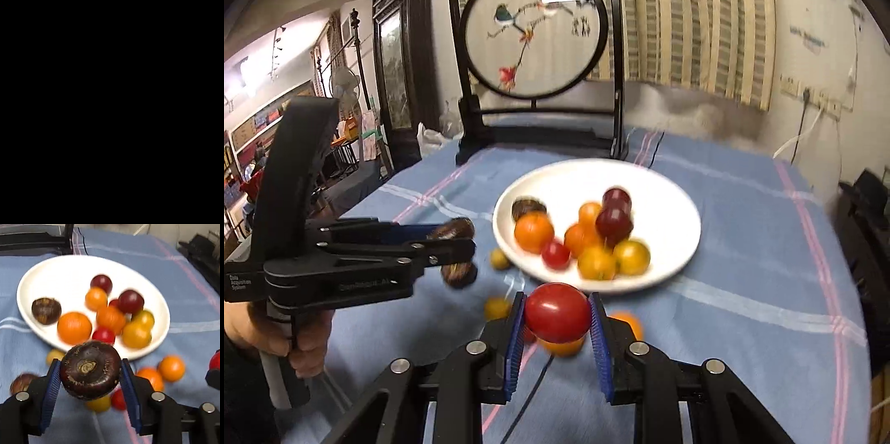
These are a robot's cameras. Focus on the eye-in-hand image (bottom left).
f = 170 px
depth of the white plate seen at column 64, row 276: 31.6 centimetres
camera depth of pixel column 97, row 286: 29.0 centimetres
estimated 3D distance, pixel column 199, row 339 to pixel column 69, row 431: 28.7 centimetres
pixel column 0, row 262 vs pixel column 106, row 384 closest: pixel column 106, row 384
pixel column 79, row 436 camera depth: 16.2 centimetres
